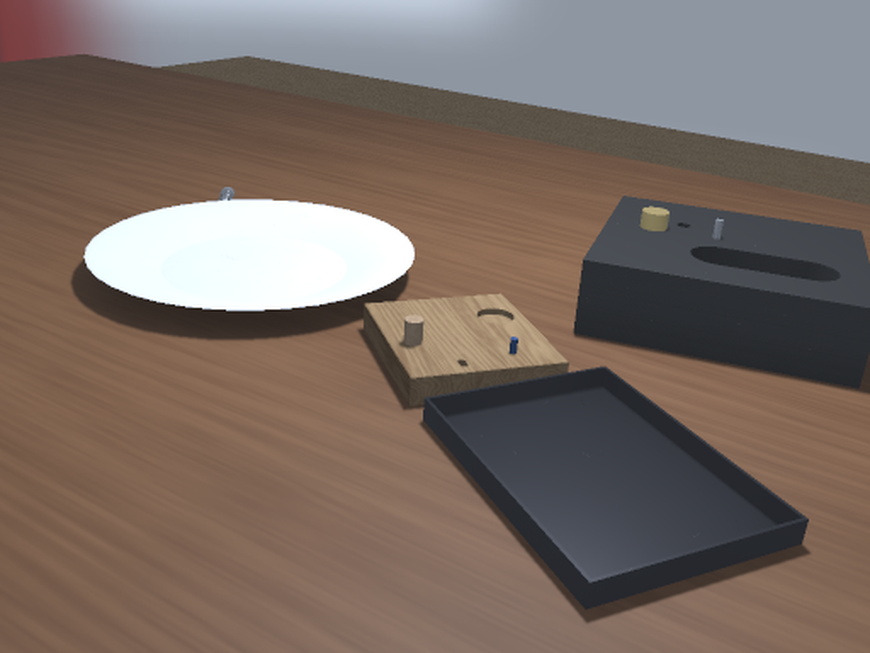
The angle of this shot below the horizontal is 24 degrees.
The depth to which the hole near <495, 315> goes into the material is 4 millimeters.
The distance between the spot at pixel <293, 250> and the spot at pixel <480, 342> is 233 millimeters.
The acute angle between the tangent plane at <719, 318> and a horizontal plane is 90 degrees.
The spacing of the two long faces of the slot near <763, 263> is 39 millimeters.
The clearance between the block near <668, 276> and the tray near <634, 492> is 69 millimeters.
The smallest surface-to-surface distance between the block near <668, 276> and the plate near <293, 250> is 127 millimeters.
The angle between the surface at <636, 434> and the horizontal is 0 degrees.
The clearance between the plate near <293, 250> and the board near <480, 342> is 10 millimeters.
